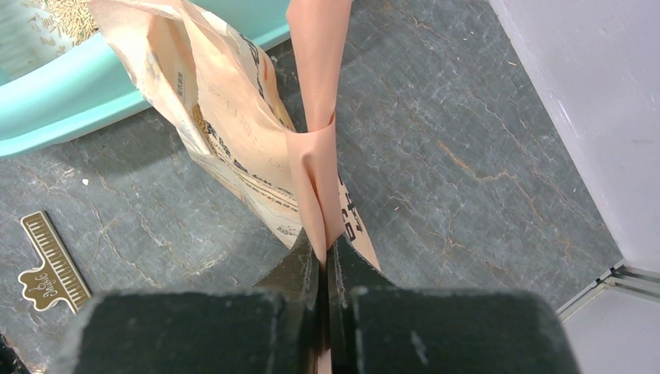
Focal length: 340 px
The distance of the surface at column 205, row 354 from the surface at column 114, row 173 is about 413 mm.
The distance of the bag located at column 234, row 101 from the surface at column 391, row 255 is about 343 mm.
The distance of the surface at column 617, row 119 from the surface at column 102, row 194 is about 615 mm.
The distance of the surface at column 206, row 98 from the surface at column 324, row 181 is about 77 mm.
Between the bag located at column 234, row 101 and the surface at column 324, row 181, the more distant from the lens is the bag located at column 234, row 101.
